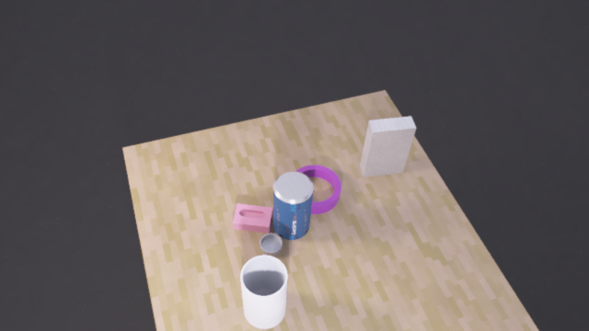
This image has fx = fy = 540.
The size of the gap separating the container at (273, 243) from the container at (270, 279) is 60 millimeters.
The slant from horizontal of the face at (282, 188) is 1°.
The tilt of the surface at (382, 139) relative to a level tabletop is 90°.
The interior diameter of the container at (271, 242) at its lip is 36 millimeters.
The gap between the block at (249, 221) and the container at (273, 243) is 10 millimeters.
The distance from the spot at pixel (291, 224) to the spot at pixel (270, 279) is 103 millimeters.
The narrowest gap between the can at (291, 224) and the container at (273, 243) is 6 millimeters.
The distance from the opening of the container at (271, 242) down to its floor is 12 millimeters.
